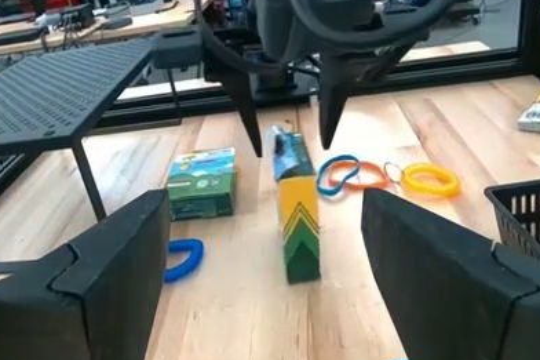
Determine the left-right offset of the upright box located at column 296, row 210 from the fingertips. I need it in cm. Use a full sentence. The sideways correction needed to align the end effector with the upright box located at column 296, row 210 is 3.8 centimetres to the right.
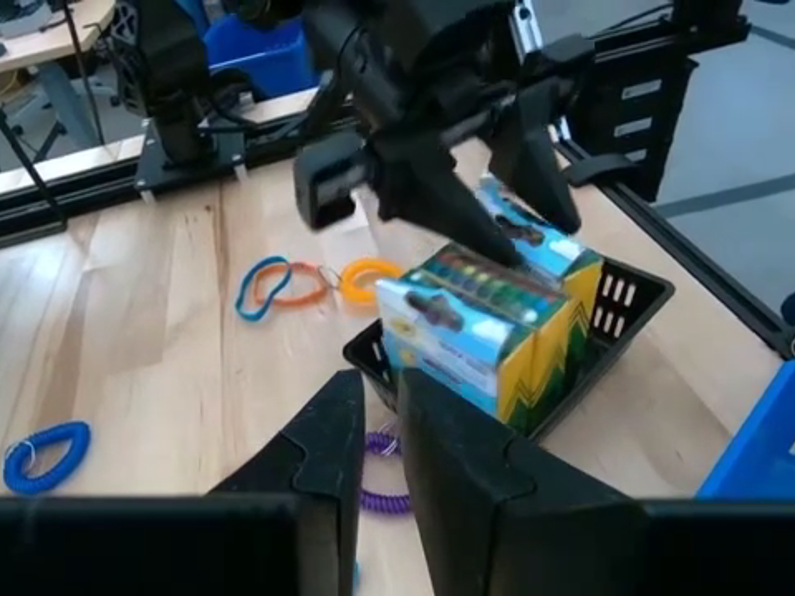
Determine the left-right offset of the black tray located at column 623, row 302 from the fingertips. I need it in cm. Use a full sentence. The sideways correction needed to align the end effector with the black tray located at column 623, row 302 is 15.9 centimetres to the right.
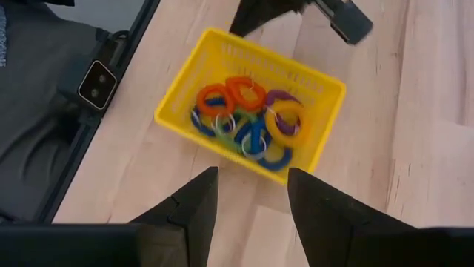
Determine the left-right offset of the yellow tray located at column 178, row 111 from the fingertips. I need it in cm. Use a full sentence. The sideways correction needed to align the end effector with the yellow tray located at column 178, row 111 is 7.1 centimetres to the left.
